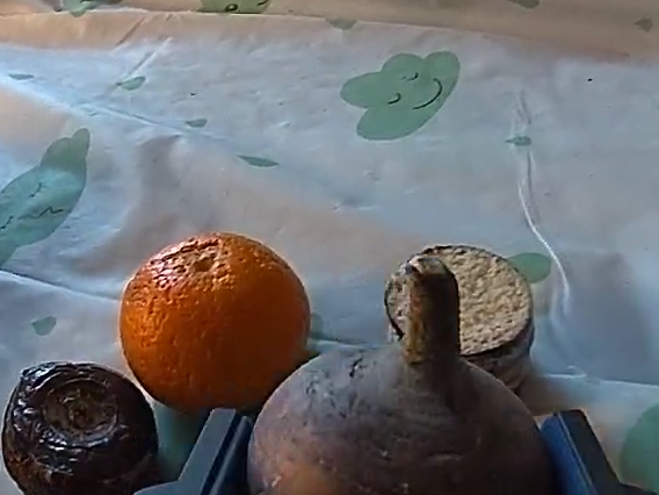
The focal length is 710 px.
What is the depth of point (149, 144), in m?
0.251
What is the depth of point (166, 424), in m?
0.166
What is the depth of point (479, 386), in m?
0.104
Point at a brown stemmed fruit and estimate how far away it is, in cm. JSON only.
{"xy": [400, 487], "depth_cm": 9.1}
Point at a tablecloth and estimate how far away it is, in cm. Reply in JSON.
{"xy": [616, 92], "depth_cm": 26.6}
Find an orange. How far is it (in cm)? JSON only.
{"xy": [215, 320], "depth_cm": 15.3}
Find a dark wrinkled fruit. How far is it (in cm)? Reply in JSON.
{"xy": [75, 443], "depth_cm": 13.9}
